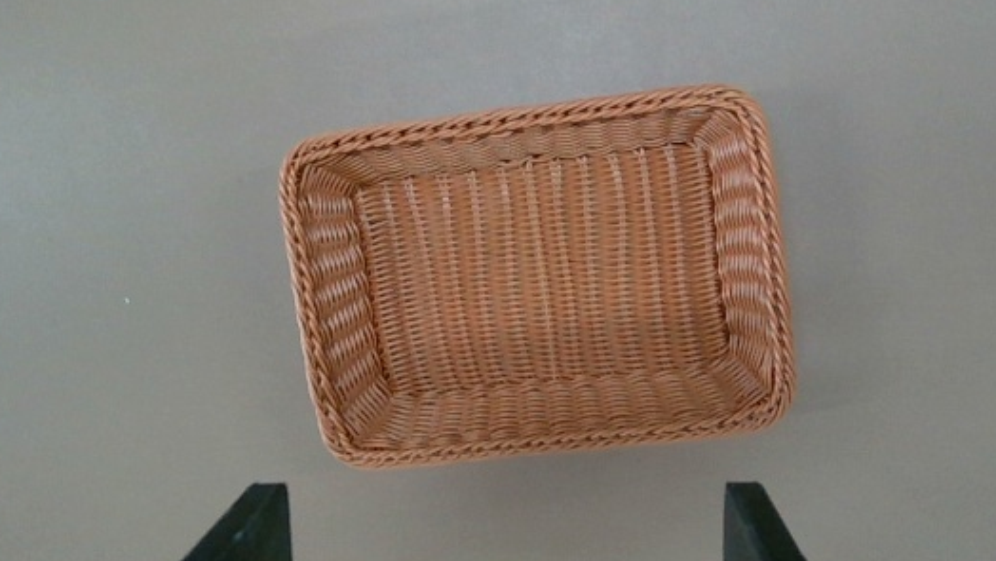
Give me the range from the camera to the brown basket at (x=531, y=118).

20.0 in

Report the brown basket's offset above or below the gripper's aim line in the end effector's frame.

4.0 in up

